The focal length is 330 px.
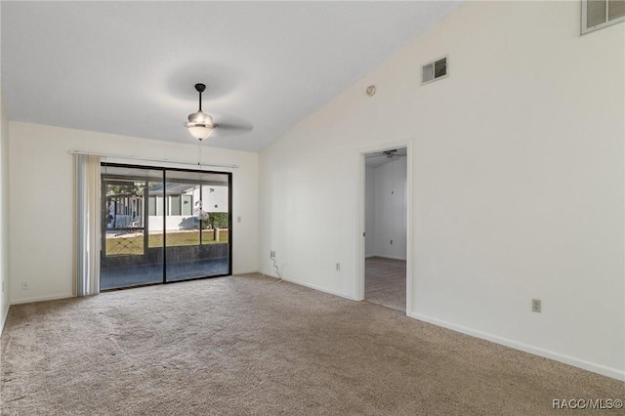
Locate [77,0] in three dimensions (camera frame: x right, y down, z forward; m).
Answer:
(-1.91, -1.68, 2.69)

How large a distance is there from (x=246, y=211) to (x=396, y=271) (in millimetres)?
3314

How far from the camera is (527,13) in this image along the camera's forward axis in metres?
3.03

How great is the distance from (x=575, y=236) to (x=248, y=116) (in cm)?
429

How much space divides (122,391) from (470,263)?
128 inches

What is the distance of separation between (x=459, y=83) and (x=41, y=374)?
182 inches

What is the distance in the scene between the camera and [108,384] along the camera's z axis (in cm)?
244

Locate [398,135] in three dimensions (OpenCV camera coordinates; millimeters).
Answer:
(1079, -908, 4133)

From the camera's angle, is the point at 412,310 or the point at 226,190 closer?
the point at 412,310

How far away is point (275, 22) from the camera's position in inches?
130

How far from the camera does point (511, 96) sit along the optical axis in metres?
3.15

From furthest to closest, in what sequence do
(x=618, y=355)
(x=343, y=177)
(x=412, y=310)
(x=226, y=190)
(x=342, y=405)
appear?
(x=226, y=190) > (x=343, y=177) > (x=412, y=310) > (x=618, y=355) > (x=342, y=405)

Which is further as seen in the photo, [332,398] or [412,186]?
[412,186]

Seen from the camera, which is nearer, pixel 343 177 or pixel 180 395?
pixel 180 395

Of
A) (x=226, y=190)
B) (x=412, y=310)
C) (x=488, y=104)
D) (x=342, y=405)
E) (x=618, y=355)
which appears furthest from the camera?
(x=226, y=190)

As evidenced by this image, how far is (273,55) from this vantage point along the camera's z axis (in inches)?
148

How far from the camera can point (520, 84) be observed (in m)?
3.10

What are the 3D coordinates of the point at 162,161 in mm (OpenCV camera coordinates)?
(-2547, -788, 5625)

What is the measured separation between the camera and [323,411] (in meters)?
2.10

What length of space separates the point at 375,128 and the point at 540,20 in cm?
198

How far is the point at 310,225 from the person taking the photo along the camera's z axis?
18.0 ft

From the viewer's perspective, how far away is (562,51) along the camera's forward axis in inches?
112

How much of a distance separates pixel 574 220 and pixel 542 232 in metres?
0.26
